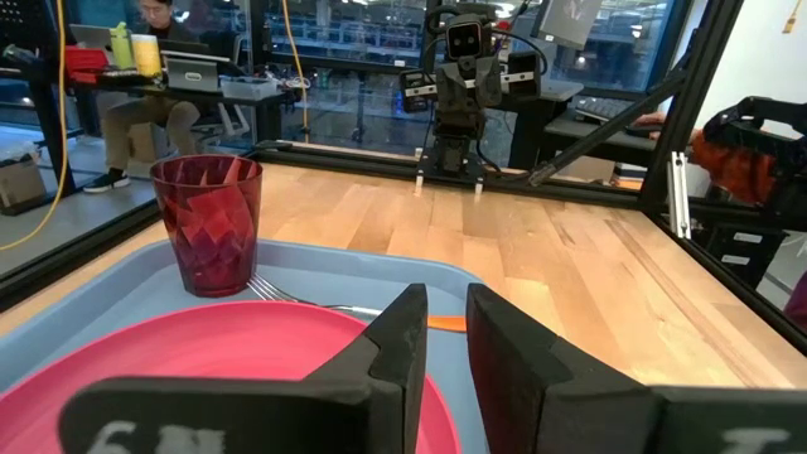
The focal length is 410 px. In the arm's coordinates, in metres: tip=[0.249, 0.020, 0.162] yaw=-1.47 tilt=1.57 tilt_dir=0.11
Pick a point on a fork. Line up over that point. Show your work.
Fork: at (441, 322)
Spot straight below the gripper: below the image
Error right in the image ≈ 0.036 m
Error up in the image ≈ 0.220 m
Image right, in the arm's axes = (cos(yaw), sin(yaw)) = (cos(-1.47), sin(-1.47)) = (0.101, -0.995)
Image up, in the arm's axes = (-sin(yaw), cos(yaw)) = (0.995, 0.101)
Move = error right * image right + error up * image up = 0.036 * (0.101, -0.995) + 0.220 * (0.995, 0.101) = (0.223, -0.014) m
Goal = tip + move = (0.249, 0.020) + (0.223, -0.014) = (0.472, 0.006) m
Length of the move = sqrt(0.223^2 + (-0.014)^2) = 0.223 m
Lined up to begin with (within 0.02 m)? 0.223 >= 0.02, so no
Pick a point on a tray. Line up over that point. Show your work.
Tray: at (329, 276)
Spot straight below the gripper: below the image
Error right in the image ≈ -0.075 m
Error up in the image ≈ 0.282 m
Image right, in the arm's axes = (cos(yaw), sin(yaw)) = (cos(-1.47), sin(-1.47)) = (0.101, -0.995)
Image up, in the arm's axes = (-sin(yaw), cos(yaw)) = (0.995, 0.101)
Move = error right * image right + error up * image up = -0.075 * (0.101, -0.995) + 0.282 * (0.995, 0.101) = (0.273, 0.103) m
Goal = tip + move = (0.249, 0.020) + (0.273, 0.103) = (0.522, 0.123) m
Length of the move = sqrt(0.273^2 + 0.103^2) = 0.292 m
Lined up to begin with (within 0.02 m)? 0.292 >= 0.02, so no
